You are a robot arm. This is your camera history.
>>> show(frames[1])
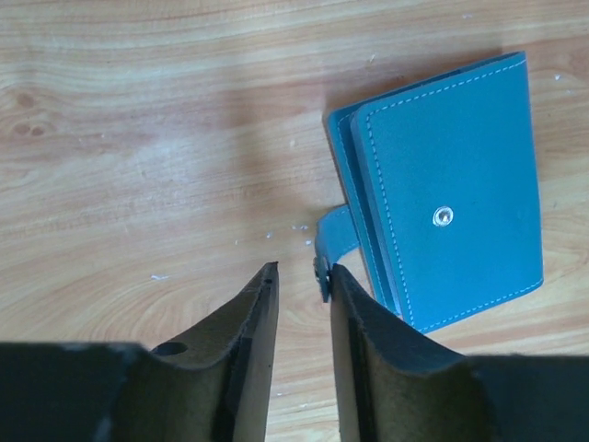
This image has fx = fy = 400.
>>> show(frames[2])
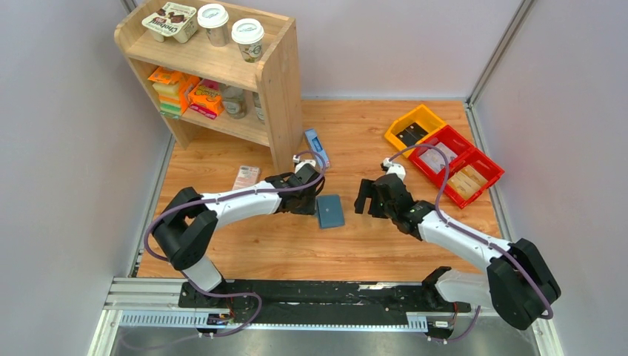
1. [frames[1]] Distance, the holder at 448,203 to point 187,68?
approximately 4.5 inches
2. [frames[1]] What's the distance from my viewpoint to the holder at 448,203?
approximately 6.2 inches
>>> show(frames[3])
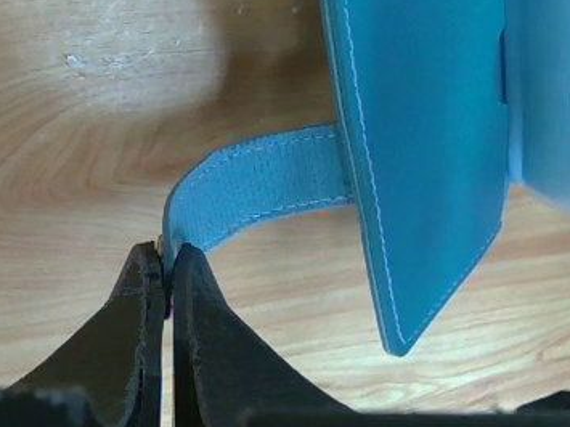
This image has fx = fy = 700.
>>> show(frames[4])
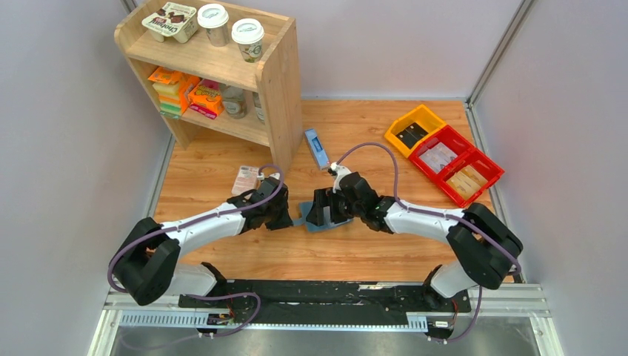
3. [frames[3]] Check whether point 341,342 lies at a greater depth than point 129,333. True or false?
true
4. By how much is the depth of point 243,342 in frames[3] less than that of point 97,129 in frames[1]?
2.4 inches
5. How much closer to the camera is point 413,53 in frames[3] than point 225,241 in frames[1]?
1.2 inches
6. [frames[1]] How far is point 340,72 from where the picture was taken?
approximately 6.1 inches
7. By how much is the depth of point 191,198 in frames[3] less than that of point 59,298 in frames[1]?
1.2 inches
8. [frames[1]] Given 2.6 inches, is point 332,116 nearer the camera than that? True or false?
false
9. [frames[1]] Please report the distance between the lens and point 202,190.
approximately 6.6 inches
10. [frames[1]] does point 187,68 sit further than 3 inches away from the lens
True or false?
true
